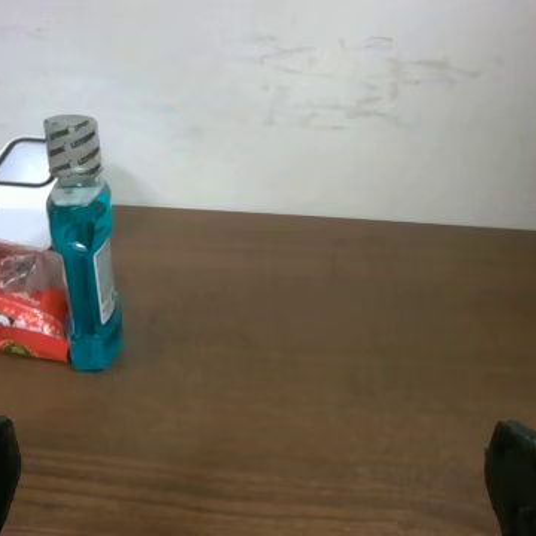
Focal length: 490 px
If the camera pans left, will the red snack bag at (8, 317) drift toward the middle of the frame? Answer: yes
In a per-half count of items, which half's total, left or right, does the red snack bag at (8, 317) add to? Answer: left
